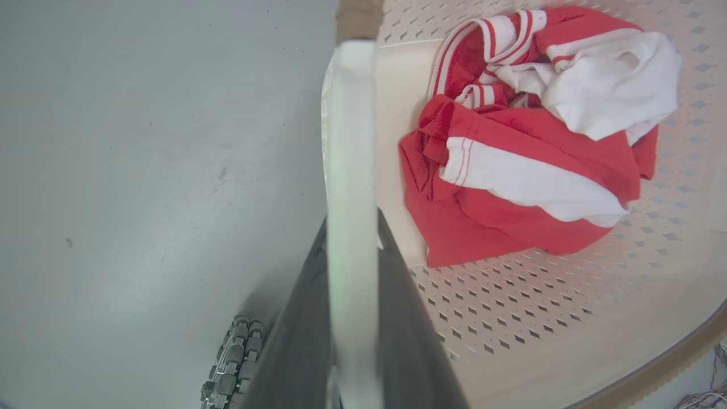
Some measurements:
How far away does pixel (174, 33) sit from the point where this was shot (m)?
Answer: 0.340 m
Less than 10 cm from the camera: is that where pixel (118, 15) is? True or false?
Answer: false
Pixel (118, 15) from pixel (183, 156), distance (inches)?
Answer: 8.0 in
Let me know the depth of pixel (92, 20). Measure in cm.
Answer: 32.5 cm
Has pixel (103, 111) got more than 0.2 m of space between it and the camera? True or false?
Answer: true
